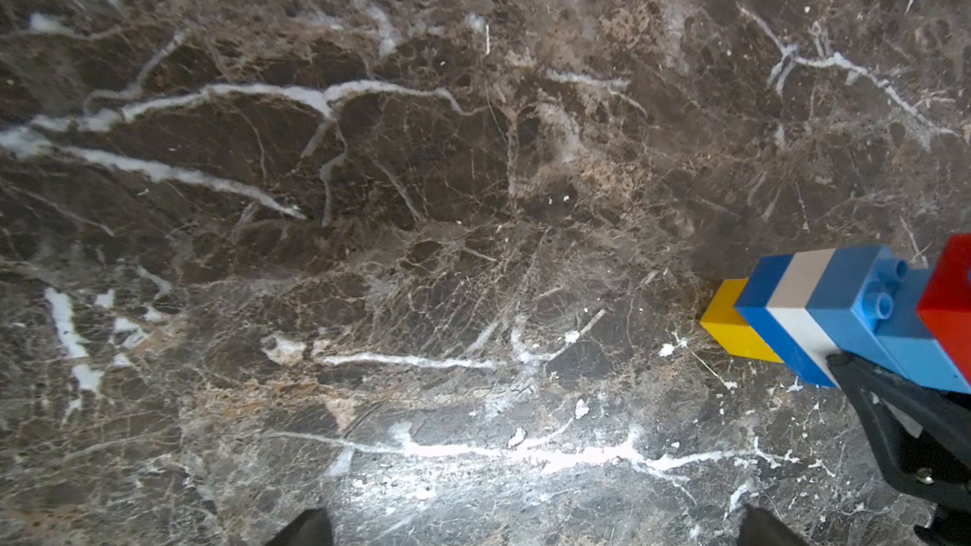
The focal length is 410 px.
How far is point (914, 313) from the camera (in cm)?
15.1
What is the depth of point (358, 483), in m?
0.196
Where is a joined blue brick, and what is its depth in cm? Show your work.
Pixel: (853, 298)
Edge pixels: (856, 354), (857, 247)
Span in pixels = sqrt((857 - 856)**2 + (354 - 247)**2) = 107 px
Physical span ~ 4.2 cm
Depth = focal length * physical span / span in pixels = 410 * 4.2 / 107 = 16.1 cm
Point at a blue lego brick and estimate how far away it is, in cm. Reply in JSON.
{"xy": [772, 266], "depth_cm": 20.4}
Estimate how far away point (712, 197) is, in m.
0.248
